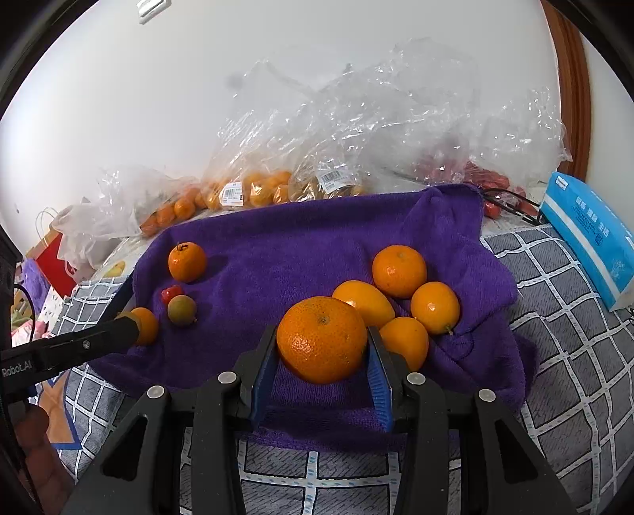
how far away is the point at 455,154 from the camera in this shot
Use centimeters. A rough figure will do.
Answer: 22 centimeters
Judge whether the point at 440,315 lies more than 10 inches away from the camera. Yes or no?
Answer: no
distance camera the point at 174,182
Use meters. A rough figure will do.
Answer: 0.34 meters
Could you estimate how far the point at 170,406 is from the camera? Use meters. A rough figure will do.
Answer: 0.06 meters
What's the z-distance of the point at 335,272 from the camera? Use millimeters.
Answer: 201 millimeters
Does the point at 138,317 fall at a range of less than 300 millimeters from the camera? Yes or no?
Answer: yes
